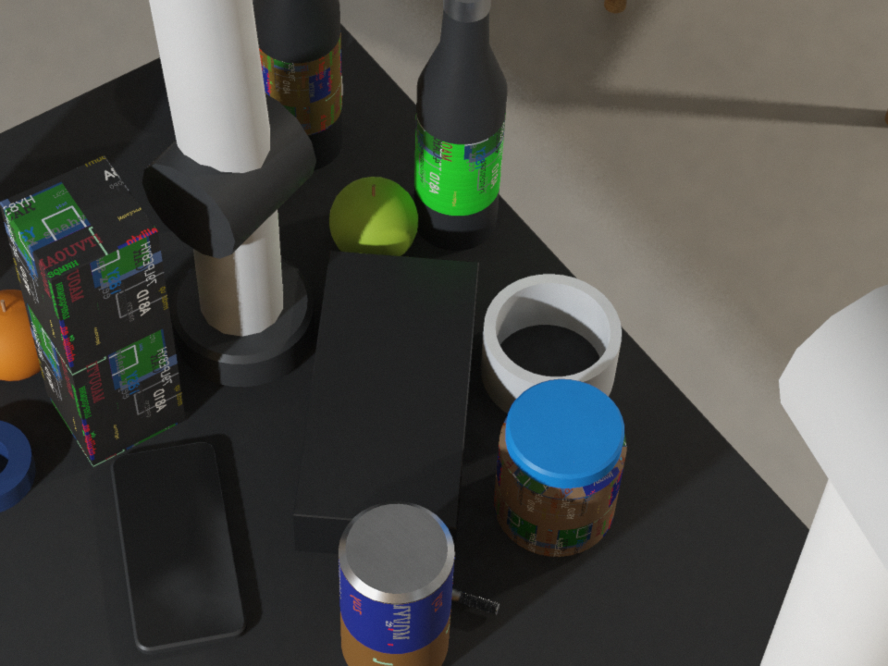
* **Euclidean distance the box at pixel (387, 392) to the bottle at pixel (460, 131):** 0.2 m.
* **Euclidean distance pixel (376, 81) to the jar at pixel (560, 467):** 0.4 m.
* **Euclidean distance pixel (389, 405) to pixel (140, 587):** 0.2 m.
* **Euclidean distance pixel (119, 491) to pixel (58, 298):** 0.2 m.
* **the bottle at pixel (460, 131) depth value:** 1.3 m.
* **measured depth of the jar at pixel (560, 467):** 1.2 m.
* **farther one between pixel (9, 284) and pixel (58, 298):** Pixel (9, 284).
